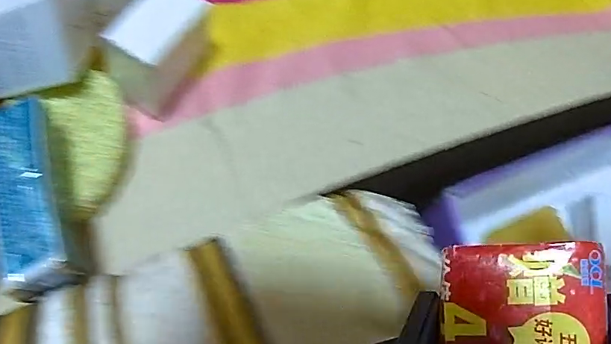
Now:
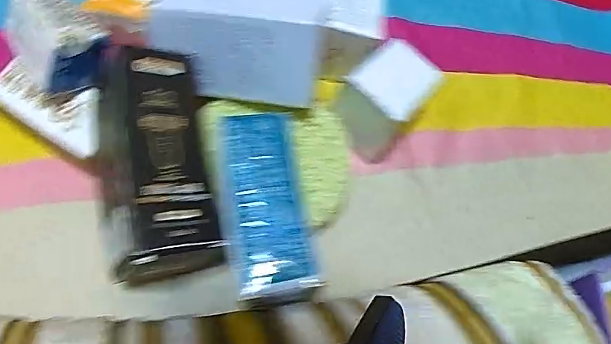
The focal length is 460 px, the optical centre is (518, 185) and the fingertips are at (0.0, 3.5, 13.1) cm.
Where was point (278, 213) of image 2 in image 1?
[26, 198]
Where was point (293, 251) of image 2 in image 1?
[40, 234]
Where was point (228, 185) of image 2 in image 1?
out of view
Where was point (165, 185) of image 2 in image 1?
out of view
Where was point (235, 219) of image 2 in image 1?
out of view
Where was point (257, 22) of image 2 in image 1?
[10, 13]
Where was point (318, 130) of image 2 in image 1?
[89, 100]
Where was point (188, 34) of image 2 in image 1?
out of view
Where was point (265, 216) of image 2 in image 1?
[16, 203]
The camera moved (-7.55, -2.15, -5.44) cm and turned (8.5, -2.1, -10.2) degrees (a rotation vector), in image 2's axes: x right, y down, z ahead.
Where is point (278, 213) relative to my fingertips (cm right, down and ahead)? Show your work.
Same point in image 1: (26, 198)
Lens distortion: too large to triangulate
Estimated depth ≈ 14.4 cm
Right of the camera ≈ -8.3 cm
Down from the camera ≈ 1.0 cm
Offset = (right, down, depth) - fingertips = (-8.3, 1.0, 14.4) - (0.0, 3.5, 13.1) = (-8.3, -2.5, 1.3) cm
Would the fingertips close on that exact spot? no
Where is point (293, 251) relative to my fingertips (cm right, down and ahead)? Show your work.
Same point in image 1: (40, 234)
Lens distortion: too large to triangulate
Estimated depth ≈ 14.2 cm
Right of the camera ≈ -7.7 cm
Down from the camera ≈ 2.2 cm
Offset = (right, down, depth) - fingertips = (-7.7, 2.2, 14.2) - (0.0, 3.5, 13.1) = (-7.7, -1.3, 1.1) cm
Would the fingertips close on that exact spot? no
